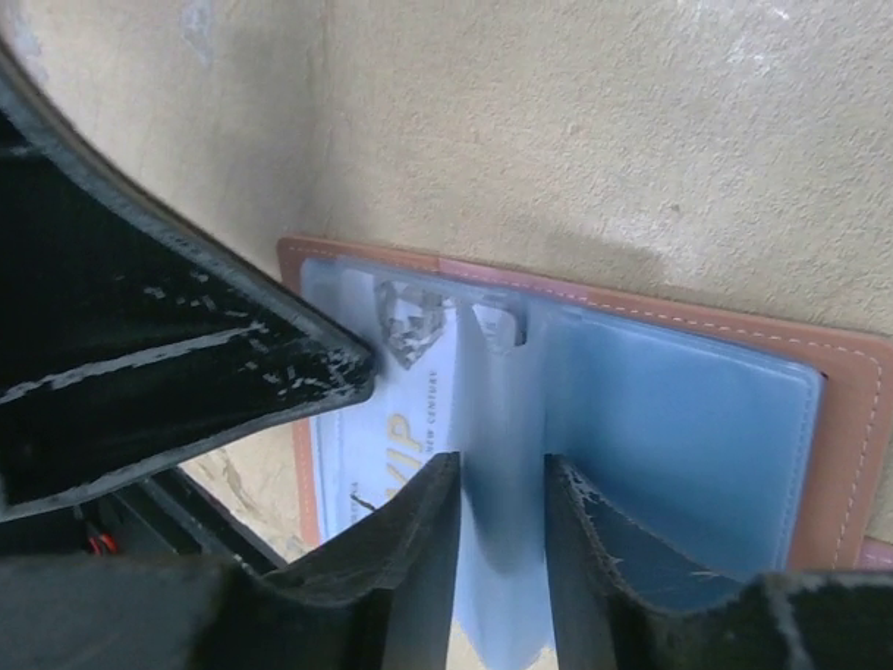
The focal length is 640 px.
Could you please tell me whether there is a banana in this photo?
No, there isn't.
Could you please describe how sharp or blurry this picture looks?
The picture is somewhat soft and grainy, with the dark fingers at the bottom edge looking blurry.
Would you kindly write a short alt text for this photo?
A dark gripper reaches over an open, wallet-like item with brown stitched edges on a beige surface.
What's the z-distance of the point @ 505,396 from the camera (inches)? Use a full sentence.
Looking through the camera, the point @ 505,396 is about 5.5 inches away.
